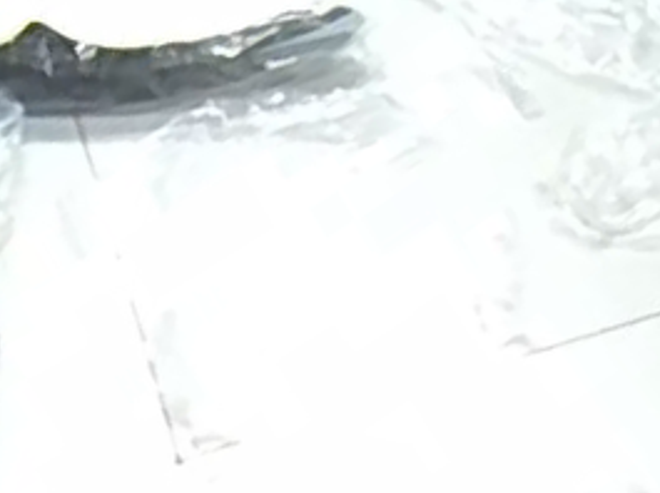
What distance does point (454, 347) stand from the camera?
104.9 centimetres

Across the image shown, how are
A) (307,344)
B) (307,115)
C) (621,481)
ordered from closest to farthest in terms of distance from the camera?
(621,481) → (307,344) → (307,115)

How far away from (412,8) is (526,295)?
14.22 inches

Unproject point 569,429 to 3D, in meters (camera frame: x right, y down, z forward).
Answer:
(0.172, 0.132, 0.988)

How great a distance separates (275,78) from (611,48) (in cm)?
30.5

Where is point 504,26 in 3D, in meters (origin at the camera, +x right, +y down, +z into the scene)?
(0.161, -0.203, 1.278)

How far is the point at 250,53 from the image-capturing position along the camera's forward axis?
1200 mm

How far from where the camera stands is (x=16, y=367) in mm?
1076

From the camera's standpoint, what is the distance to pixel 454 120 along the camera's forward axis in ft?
3.974

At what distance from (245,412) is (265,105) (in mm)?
319

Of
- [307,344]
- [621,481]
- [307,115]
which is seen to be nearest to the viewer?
[621,481]

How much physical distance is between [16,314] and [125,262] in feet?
0.314

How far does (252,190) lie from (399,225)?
13.2 centimetres

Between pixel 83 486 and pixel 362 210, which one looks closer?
pixel 83 486

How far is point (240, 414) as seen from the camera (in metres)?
1.046

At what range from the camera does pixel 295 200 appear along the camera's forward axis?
1168 millimetres

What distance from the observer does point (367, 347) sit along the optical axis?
3.493 feet

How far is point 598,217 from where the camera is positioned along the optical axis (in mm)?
1134

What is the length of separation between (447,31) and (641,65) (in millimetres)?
181

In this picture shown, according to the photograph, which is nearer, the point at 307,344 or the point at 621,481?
the point at 621,481

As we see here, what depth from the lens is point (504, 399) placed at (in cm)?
101.2

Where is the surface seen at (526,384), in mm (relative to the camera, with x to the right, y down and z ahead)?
(145, 102, 1013)
